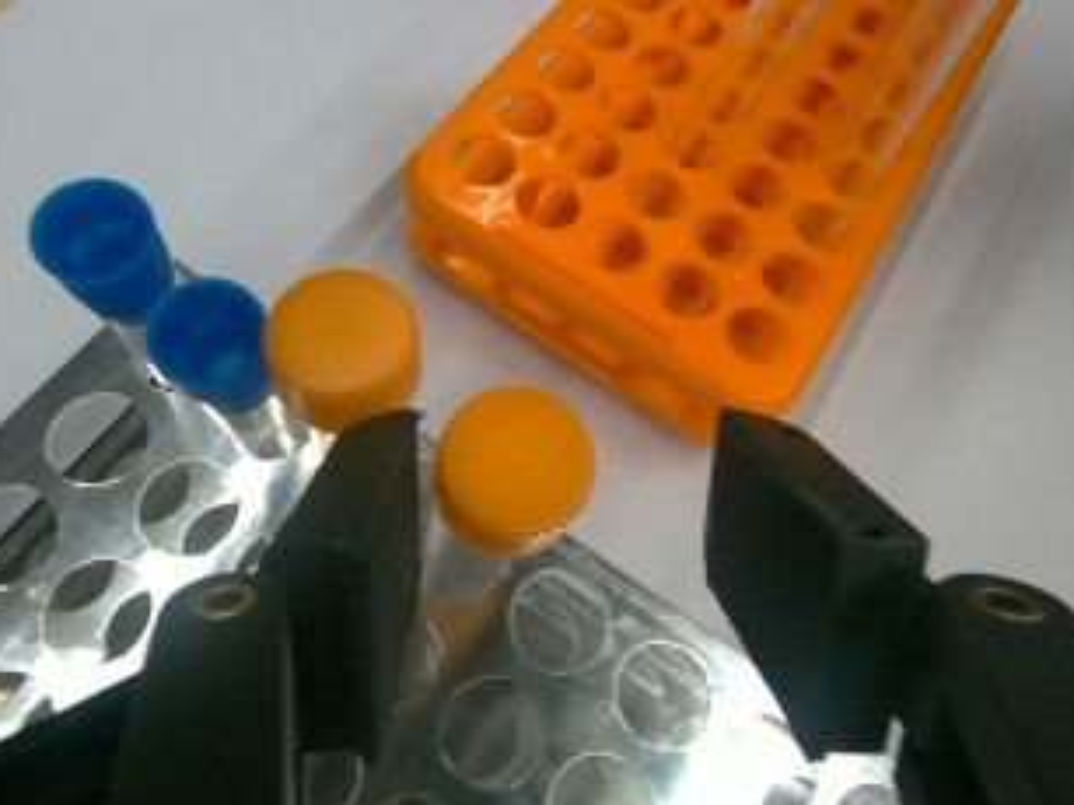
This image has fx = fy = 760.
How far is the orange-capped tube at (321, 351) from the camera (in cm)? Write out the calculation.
True size ≈ 2.0 cm
Edge pixels: (267, 351), (418, 351)
Apparent size = 418 - 267 = 151 px
Depth = focal length · true size / apparent size = 760 · 2.0 / 151 = 10.1 cm
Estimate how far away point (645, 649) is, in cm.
14.5
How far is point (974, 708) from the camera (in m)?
0.057
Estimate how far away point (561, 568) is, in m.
0.149
